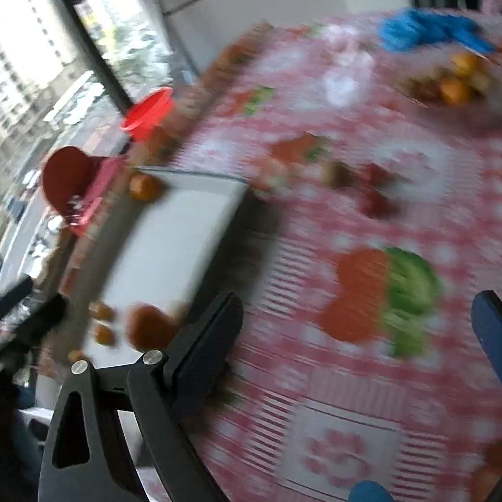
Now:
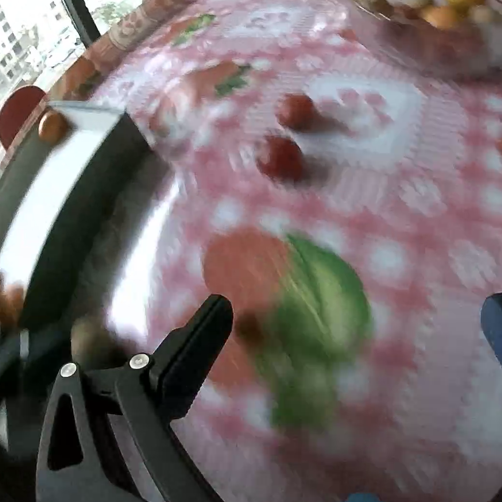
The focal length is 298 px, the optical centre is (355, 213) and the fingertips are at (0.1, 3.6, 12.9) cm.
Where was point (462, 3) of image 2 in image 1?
[465, 73]
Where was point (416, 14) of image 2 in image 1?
[437, 88]
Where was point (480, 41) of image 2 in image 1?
[483, 103]
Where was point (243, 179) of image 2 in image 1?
[348, 218]
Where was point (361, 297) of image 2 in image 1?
[433, 276]
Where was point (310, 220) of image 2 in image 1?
[397, 238]
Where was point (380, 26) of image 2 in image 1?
[415, 104]
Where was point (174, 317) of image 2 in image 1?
[318, 307]
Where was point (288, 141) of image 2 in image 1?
[376, 192]
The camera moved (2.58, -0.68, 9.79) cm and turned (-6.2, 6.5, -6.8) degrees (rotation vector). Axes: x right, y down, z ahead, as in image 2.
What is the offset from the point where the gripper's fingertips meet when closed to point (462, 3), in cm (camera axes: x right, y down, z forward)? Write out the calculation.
In image 1: (465, 73)
Lens distortion: too large to triangulate
Depth: about 17.0 cm
Right of the camera: about 7.9 cm
Down from the camera: about -15.6 cm
Offset = (right, down, depth) - fingertips = (7.9, -15.6, 17.0) - (0.1, 3.6, 12.9) = (7.8, -19.2, 4.1) cm
Would the fingertips close on that exact spot? no
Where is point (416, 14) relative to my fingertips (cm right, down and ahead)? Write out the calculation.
In image 1: (437, 88)
Lens distortion: too large to triangulate
Depth: about 17.2 cm
Right of the camera: about 4.2 cm
Down from the camera: about -13.9 cm
Offset = (right, down, depth) - fingertips = (4.2, -13.9, 17.2) - (0.1, 3.6, 12.9) = (4.1, -17.5, 4.3) cm
Would the fingertips close on that exact spot? no
